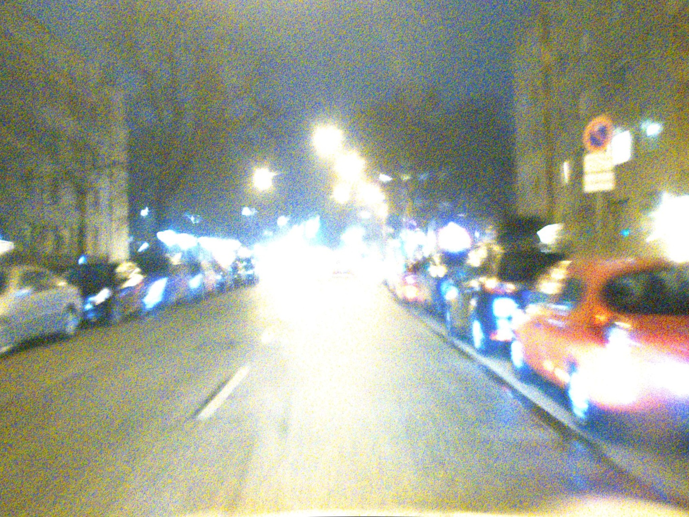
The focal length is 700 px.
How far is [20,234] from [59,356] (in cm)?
3340

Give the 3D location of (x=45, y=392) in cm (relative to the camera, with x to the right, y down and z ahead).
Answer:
(-336, 144, 791)

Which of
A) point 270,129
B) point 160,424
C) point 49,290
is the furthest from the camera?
point 270,129

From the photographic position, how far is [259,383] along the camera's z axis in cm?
862

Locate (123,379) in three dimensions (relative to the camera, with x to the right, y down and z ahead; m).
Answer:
(-2.73, 1.43, 8.68)

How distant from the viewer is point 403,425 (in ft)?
22.0

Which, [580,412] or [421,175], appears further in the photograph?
[421,175]

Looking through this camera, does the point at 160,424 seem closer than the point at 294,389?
Yes

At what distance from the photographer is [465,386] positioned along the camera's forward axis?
832 centimetres

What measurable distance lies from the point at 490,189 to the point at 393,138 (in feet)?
111

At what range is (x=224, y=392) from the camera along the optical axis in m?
7.88

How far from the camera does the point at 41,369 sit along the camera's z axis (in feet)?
32.1

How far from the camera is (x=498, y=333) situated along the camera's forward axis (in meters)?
10.3

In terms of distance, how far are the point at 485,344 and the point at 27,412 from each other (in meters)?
6.28

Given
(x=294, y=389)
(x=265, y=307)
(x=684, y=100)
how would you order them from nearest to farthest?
(x=294, y=389) → (x=265, y=307) → (x=684, y=100)

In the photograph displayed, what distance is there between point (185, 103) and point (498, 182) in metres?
17.8

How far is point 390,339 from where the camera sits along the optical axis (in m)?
13.2

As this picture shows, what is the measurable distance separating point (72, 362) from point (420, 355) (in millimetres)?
5204

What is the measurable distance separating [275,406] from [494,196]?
30310 millimetres

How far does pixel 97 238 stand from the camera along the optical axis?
177 ft

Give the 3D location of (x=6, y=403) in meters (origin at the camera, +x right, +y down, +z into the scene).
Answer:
(-3.43, 1.41, 7.17)

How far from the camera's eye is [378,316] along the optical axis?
59.4ft
